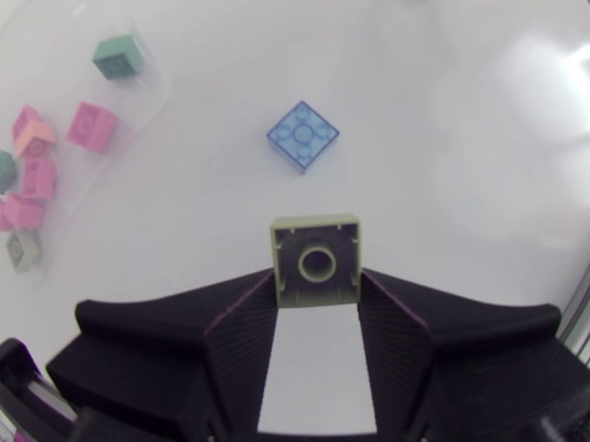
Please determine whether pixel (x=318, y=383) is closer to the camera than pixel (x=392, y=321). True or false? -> False.
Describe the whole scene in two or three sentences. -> A dark gripper holds a small square toy brick with its hollow underside facing the camera, above a pale, smooth surface. A see-through blue brick lies by itself beyond it. More bricks, including pink, green and greyish ones, are grouped toward the left side.
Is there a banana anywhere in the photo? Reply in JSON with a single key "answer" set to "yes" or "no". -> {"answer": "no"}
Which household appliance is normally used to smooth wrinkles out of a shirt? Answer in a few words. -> A clothes iron
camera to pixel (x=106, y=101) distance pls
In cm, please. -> About 17.7 centimetres.
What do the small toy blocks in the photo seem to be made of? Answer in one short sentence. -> They seem to be made of plastic.
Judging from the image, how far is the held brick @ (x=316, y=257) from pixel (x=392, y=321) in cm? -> About 4.2 centimetres.
